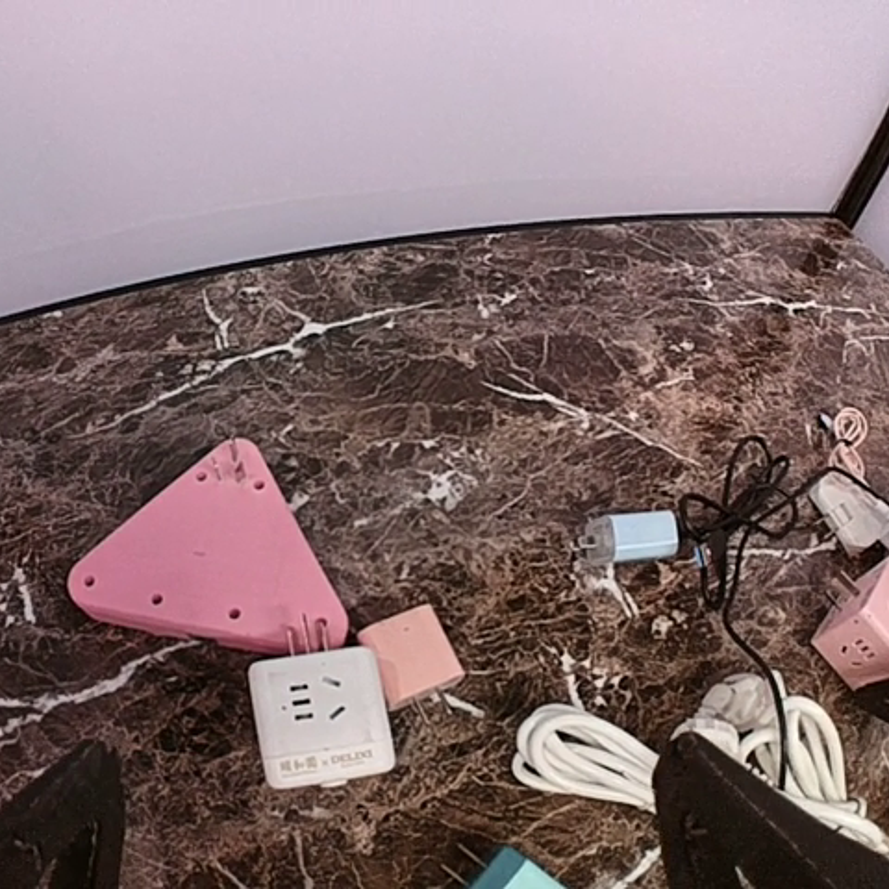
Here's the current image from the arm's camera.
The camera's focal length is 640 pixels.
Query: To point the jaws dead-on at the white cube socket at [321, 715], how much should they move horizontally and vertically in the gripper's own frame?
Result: Left 3.0 centimetres and down 11.9 centimetres
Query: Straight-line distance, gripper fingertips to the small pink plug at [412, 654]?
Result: 21.8 centimetres
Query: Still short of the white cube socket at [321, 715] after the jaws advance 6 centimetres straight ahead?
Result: Yes
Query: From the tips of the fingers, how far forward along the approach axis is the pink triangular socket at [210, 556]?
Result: 20.8 centimetres
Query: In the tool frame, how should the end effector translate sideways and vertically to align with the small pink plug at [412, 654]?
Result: Right 1.0 centimetres and down 13.1 centimetres
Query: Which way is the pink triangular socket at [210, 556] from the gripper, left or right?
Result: Left
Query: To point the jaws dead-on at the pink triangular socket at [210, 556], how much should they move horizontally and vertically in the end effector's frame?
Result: Left 9.5 centimetres and down 9.6 centimetres
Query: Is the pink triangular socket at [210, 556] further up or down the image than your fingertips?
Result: Up
